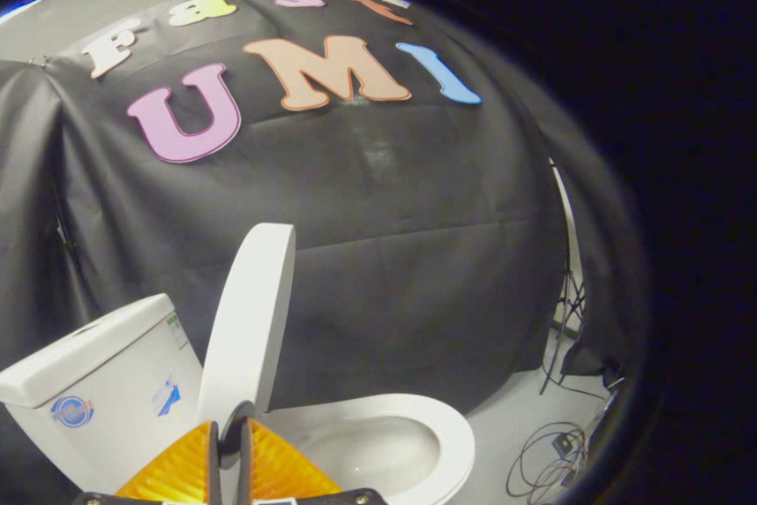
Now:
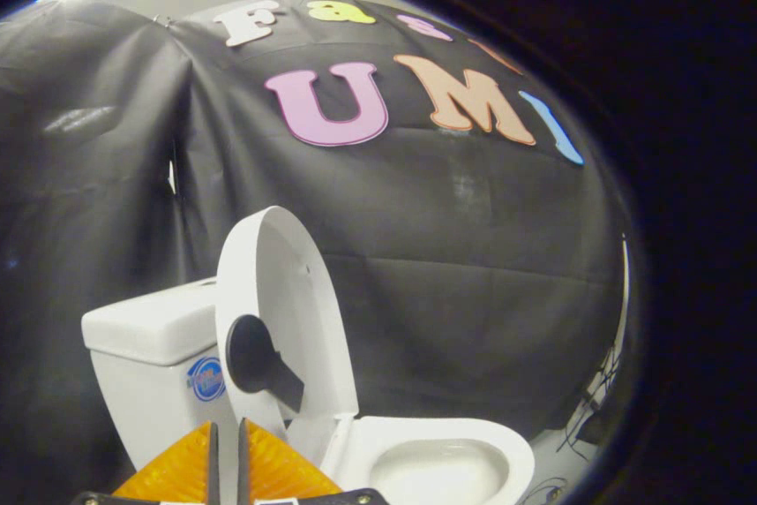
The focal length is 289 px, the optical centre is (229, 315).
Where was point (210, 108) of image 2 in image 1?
[84, 147]
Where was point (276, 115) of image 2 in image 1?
[141, 141]
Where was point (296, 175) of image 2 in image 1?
[167, 196]
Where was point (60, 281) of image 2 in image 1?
out of view
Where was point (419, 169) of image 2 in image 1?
[280, 161]
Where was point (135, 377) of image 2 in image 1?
[29, 417]
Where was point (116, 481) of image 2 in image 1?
hidden
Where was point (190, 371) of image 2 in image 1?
[52, 409]
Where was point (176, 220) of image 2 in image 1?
[70, 267]
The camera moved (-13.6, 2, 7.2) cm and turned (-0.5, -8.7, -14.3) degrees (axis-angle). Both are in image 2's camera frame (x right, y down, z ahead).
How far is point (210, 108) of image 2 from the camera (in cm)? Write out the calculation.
Same point in image 1: (84, 147)
Lens distortion: too large to triangulate
Depth ≈ 63.8 cm
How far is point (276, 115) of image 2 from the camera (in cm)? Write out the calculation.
Same point in image 1: (141, 141)
Lens distortion: too large to triangulate
Depth ≈ 61.7 cm
